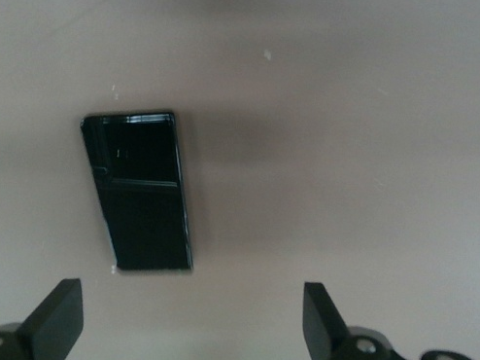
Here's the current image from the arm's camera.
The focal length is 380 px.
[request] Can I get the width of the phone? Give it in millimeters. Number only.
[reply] 72
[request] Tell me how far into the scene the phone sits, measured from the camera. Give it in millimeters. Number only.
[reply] 290
